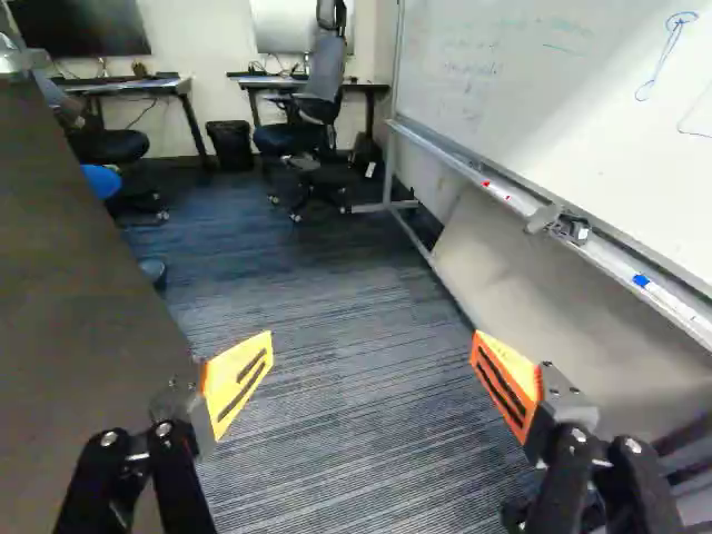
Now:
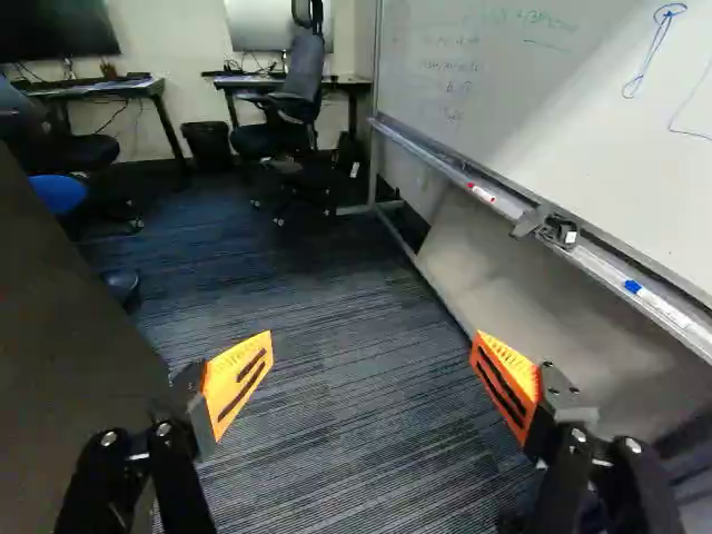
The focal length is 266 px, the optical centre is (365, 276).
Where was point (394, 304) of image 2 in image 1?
[407, 299]
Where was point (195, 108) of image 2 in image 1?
[219, 107]
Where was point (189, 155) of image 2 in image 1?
[212, 152]
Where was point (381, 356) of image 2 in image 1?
[392, 348]
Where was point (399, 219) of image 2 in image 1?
[414, 219]
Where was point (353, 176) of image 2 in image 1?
[368, 175]
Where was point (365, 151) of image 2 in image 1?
[381, 152]
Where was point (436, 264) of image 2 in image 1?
[449, 262]
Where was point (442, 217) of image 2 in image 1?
[456, 217]
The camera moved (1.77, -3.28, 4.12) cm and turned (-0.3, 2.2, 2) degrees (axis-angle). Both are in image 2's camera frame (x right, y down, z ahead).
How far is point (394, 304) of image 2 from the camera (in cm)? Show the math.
In image 1: (407, 299)
Lens distortion: small
Corrected for the turn = (407, 299) rotated by (0.3, -2.2, -2) degrees = (397, 296)
Shift in y = 296 - 304 = -8 px, too small to triangulate
Depth by eye ≈ 136.4 cm
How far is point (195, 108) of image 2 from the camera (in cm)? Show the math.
In image 1: (219, 107)
Lens distortion: small
Corrected for the turn = (219, 107) rotated by (0.3, -2.2, -2) degrees = (199, 107)
Shift in x = 199 - 195 = 4 px, too small to triangulate
Depth by eye ≈ 238.5 cm
